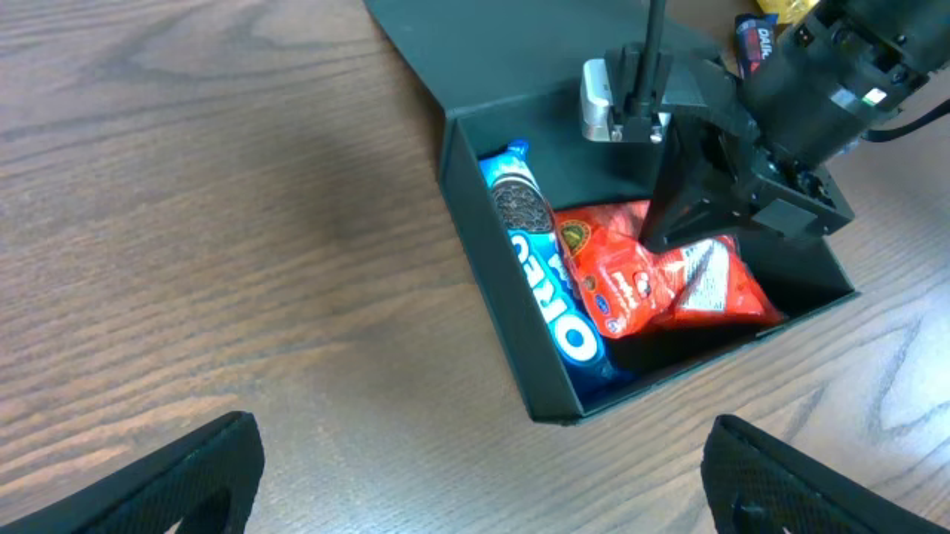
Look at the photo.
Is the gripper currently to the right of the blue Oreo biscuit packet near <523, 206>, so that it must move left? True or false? False.
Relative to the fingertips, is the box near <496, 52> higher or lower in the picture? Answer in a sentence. The box near <496, 52> is higher in the picture.
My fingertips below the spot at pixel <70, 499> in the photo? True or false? False.
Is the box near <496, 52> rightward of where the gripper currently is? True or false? True.
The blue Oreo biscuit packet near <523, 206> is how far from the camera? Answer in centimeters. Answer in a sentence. The blue Oreo biscuit packet near <523, 206> lies at roughly 30.7 cm from the camera.
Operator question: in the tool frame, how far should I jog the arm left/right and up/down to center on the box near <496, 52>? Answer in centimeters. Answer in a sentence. To line the gripper up with the box near <496, 52> in its own frame, it should move 1.2 cm to the right and 6.0 cm up.
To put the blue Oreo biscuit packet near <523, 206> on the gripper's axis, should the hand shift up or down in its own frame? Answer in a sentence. For pointing at the blue Oreo biscuit packet near <523, 206>, the required vertical shift in gripper coordinates is down.
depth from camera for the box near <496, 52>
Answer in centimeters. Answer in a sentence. In this image, the depth of the box near <496, 52> is roughly 32.1 cm.
